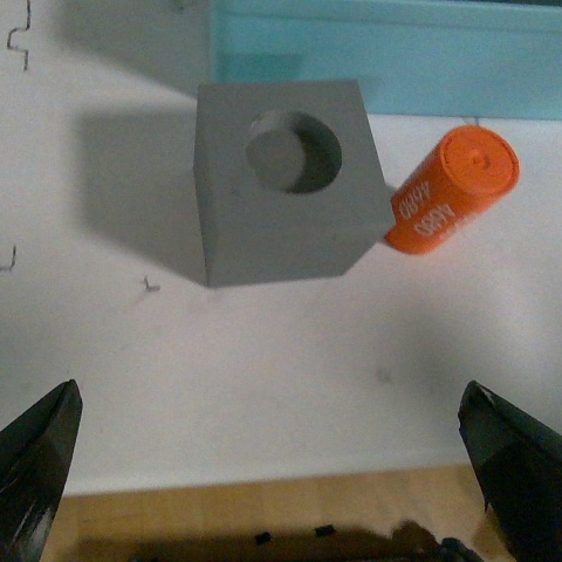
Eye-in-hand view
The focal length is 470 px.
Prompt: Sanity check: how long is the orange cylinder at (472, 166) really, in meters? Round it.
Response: I'd guess 0.09 m.

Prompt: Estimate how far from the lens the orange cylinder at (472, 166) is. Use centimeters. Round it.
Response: I'd say 24 cm.

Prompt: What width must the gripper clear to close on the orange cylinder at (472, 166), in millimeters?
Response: I'd say 42 mm.

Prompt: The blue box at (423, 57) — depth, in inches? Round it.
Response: Somewhere near 11 in.

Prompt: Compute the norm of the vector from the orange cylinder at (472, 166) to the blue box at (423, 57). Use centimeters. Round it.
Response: Around 9 cm, point to point.

